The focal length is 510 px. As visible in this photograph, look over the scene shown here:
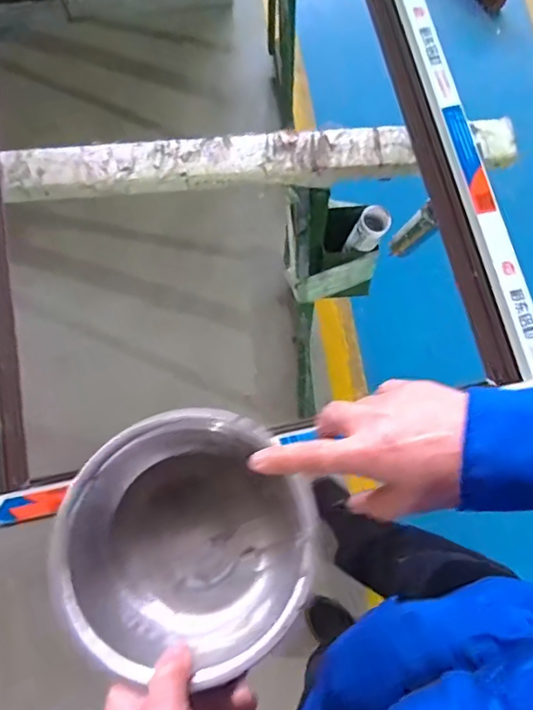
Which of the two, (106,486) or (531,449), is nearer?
(531,449)

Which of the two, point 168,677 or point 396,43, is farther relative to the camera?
point 396,43

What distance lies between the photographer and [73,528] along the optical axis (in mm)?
405

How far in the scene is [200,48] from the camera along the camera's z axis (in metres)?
1.976

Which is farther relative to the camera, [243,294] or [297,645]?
[243,294]

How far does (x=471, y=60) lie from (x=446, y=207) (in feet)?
5.245

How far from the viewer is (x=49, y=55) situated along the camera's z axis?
193.4 cm

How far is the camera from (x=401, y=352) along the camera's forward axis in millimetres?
1434

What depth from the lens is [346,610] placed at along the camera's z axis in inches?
46.41

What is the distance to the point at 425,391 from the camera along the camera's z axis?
0.362m

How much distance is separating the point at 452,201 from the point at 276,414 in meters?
0.959

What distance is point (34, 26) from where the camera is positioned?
188.6 cm

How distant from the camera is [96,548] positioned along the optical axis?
16.25 inches

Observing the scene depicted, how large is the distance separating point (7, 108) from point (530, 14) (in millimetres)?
1872

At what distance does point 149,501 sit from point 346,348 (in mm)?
1079

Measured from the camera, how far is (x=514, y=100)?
1804mm

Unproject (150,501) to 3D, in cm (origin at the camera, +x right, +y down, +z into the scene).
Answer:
(-10.2, 13.0, 44.8)

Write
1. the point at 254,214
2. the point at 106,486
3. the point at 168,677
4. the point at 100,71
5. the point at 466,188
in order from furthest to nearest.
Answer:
the point at 100,71 > the point at 254,214 > the point at 466,188 > the point at 106,486 > the point at 168,677

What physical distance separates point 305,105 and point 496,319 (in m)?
1.322

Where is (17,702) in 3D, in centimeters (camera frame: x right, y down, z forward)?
(-67.5, 94.4, 136.1)

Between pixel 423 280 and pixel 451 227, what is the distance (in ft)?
2.308

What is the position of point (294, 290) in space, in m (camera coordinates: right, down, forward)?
(0.050, -0.115, 0.927)

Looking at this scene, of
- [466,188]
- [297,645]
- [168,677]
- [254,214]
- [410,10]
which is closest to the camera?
[168,677]
